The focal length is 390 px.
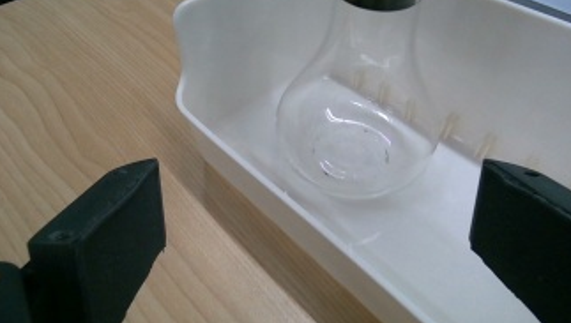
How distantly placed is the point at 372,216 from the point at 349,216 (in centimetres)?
1.3

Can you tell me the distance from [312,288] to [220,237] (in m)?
0.056

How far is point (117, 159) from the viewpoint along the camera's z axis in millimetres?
247

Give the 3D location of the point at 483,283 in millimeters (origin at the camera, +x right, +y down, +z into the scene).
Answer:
(98, 60, 190)

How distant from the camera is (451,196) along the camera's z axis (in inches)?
8.71

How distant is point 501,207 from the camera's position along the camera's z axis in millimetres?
86

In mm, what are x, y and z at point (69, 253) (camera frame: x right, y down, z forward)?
(-35, 15, 62)

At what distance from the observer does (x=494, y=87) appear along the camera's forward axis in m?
0.211

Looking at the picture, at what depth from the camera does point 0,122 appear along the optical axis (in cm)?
27.2

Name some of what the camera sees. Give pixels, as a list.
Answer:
- clear round-bottomed glass flask (357, 135)

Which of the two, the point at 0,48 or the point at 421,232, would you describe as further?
the point at 0,48

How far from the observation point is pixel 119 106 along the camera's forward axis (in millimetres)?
281

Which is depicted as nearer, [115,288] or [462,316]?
[115,288]

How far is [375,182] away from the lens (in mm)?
220

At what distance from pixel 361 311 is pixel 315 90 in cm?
11.4

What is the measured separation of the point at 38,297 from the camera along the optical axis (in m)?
0.062

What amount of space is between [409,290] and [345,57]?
0.116m

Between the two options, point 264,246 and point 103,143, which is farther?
point 103,143
